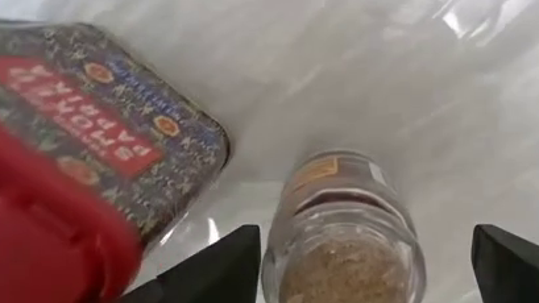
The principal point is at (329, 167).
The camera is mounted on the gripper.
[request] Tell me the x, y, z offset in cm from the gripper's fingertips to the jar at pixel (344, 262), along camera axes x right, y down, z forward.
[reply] (-0.7, 0.2, -1.7)
